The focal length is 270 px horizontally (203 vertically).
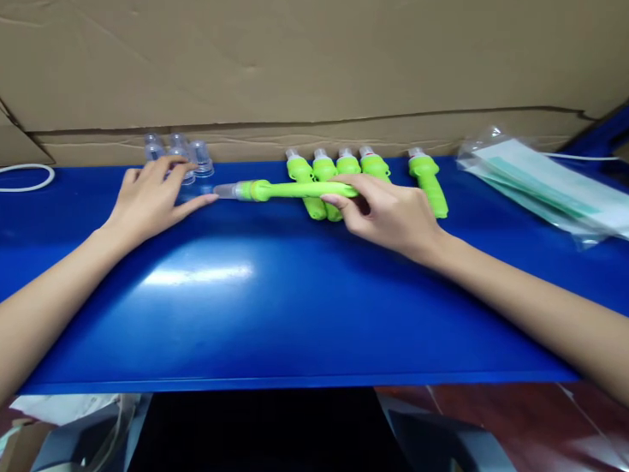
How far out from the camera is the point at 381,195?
26.9cm

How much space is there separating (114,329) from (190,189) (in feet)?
1.002

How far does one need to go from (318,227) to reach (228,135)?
0.768 feet

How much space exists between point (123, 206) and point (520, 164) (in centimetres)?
55.1

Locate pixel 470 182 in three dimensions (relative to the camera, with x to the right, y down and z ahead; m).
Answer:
(0.229, -0.113, 0.507)

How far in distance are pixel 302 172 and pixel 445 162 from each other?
25.5cm

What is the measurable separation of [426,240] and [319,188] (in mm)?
116

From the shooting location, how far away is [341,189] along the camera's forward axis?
0.952 ft

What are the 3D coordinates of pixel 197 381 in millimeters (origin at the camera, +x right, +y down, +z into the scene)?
(-101, 165, 235)

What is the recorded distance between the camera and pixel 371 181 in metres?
0.278

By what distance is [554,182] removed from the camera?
475mm

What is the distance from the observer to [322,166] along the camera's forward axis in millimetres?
422

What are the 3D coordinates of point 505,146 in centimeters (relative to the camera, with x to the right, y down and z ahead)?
(27.8, -18.5, 50.8)

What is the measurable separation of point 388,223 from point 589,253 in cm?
28.3

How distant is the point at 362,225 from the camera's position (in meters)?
0.294

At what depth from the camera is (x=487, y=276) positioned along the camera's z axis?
0.303m

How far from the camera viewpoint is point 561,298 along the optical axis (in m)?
0.304

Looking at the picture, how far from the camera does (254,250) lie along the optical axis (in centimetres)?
32.5
